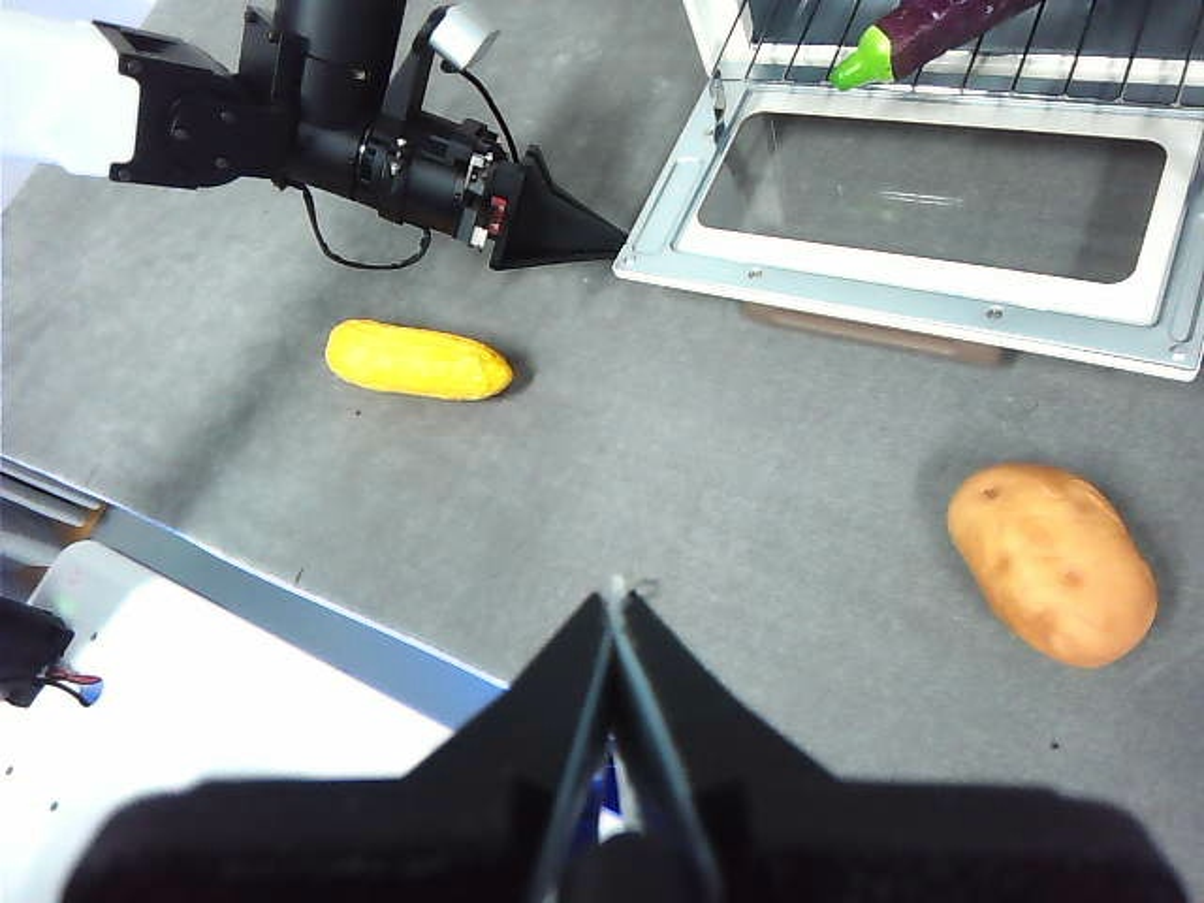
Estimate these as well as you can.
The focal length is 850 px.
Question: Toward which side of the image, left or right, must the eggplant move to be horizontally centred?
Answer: left

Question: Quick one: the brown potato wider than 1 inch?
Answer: yes

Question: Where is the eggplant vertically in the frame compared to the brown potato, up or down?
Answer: up

